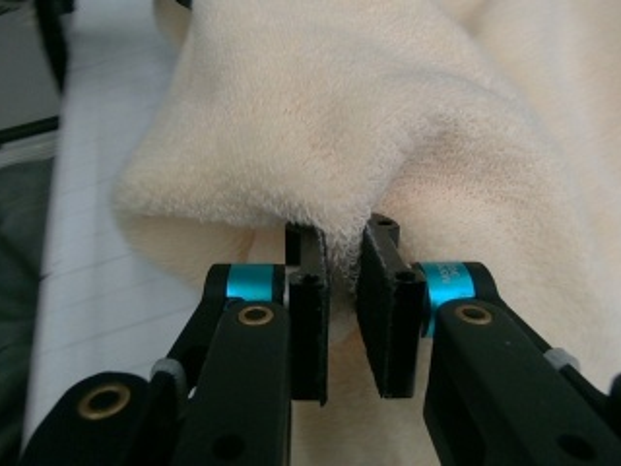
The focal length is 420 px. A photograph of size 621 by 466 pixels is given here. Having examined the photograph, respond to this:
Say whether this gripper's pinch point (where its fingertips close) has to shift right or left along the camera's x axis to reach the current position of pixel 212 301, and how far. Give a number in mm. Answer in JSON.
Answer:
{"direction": "left", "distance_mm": 23}

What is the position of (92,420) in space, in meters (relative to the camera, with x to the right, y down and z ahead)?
(-0.027, 0.023, 0.050)

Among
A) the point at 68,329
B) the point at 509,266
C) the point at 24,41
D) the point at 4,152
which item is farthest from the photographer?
the point at 24,41

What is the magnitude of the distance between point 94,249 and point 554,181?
196 mm

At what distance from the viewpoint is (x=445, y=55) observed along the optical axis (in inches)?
6.26

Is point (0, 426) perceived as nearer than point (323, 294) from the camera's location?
No

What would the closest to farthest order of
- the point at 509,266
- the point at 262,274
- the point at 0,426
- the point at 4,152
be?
the point at 262,274, the point at 509,266, the point at 0,426, the point at 4,152

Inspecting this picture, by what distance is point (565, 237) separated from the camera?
0.121 meters

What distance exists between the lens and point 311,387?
8.1 centimetres

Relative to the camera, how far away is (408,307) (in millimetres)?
80

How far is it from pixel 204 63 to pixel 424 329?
12.6 cm

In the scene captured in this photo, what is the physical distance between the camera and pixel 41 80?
145.6 centimetres

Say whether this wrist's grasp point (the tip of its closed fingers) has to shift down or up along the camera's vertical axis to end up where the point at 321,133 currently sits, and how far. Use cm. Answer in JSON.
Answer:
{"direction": "up", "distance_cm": 3.3}

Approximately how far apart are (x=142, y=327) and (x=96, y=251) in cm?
5.4

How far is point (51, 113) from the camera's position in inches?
52.01

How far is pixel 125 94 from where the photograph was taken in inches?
11.29

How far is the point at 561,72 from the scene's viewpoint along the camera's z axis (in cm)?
20.5

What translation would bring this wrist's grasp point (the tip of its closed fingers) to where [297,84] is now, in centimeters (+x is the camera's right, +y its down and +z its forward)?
(-0.8, -5.2, 1.6)

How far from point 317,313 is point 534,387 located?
37 millimetres

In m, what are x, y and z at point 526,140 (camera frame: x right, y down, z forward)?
(0.058, -0.025, 0.115)

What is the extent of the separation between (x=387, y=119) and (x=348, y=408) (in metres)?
0.095

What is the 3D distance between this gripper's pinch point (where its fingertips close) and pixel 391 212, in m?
0.024

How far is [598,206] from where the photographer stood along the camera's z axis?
17.6cm

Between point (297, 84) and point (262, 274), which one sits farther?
point (297, 84)

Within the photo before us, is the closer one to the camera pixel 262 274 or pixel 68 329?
pixel 262 274

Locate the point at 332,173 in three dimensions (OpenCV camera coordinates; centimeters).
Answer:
(0.5, -1.5, 10.5)
